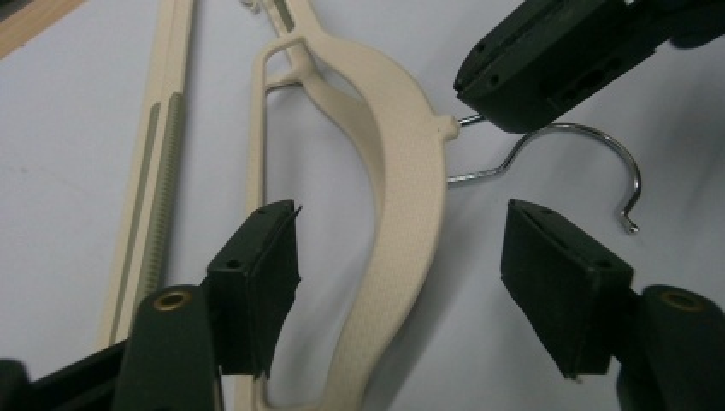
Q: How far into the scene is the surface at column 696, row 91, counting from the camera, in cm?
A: approx. 15.2 cm
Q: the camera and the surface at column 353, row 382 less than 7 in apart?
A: yes
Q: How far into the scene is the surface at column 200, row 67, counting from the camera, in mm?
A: approx. 202 mm
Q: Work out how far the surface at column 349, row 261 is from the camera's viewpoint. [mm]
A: approx. 139 mm
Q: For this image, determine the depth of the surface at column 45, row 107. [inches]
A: approx. 8.0 in
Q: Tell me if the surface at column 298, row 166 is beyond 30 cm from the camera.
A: no
